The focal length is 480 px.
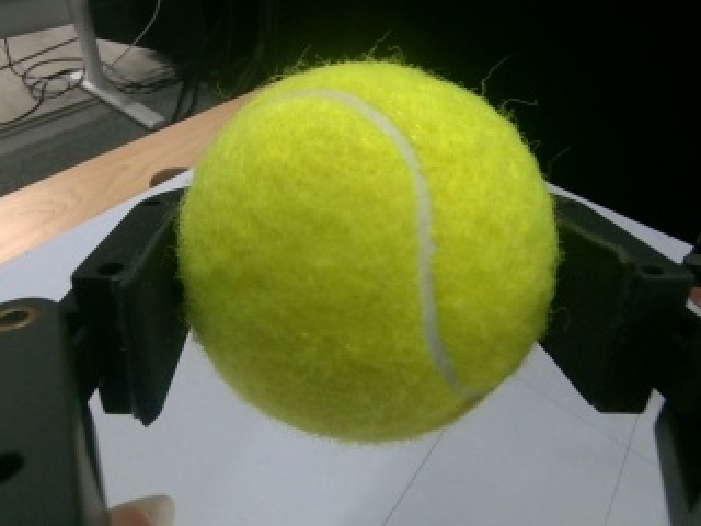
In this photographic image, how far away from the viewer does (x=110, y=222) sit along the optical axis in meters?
0.359

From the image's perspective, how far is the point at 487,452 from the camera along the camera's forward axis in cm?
27.7

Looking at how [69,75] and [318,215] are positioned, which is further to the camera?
[69,75]

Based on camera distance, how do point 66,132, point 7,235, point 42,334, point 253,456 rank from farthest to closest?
point 66,132
point 7,235
point 253,456
point 42,334

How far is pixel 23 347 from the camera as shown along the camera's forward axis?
0.209 feet

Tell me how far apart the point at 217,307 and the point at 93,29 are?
1.956 metres

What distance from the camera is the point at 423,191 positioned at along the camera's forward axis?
0.073 m

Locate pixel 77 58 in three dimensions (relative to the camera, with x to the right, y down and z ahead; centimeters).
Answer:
(-116.8, -87.9, 194.8)

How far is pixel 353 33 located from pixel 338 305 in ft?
4.490

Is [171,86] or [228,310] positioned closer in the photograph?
[228,310]

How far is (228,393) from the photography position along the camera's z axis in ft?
0.903

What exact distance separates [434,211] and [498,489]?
0.790 ft

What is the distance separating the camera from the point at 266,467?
248 millimetres

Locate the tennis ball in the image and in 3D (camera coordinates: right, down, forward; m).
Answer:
[369, 246], at (0.003, -0.002, 0.072)

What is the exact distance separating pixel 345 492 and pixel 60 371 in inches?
8.55

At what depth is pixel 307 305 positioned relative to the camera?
0.247 ft

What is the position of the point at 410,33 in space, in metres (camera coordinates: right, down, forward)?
(0.145, -0.558, 1.161)

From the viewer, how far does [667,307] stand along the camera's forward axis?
0.080m
